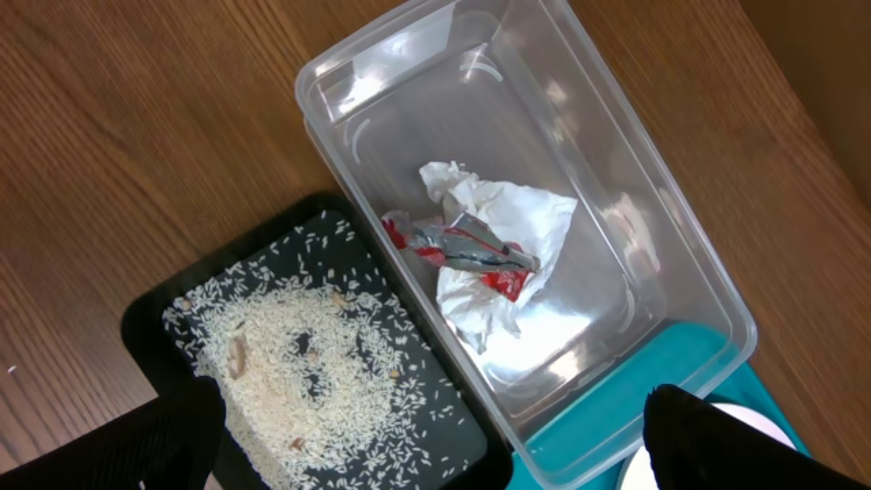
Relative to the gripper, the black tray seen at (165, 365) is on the left.
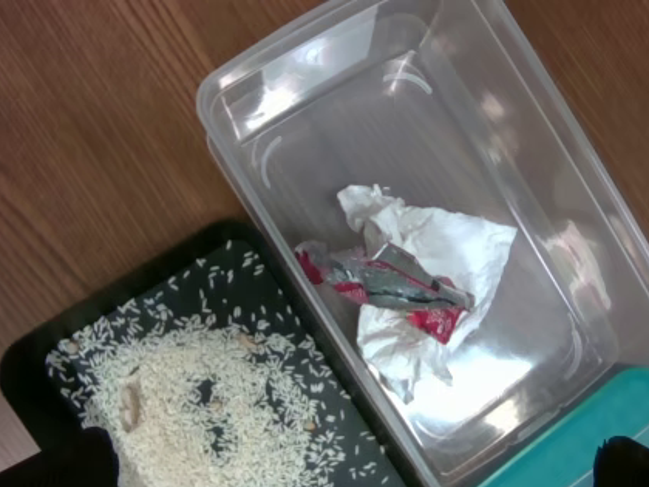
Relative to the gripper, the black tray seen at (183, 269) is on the left.
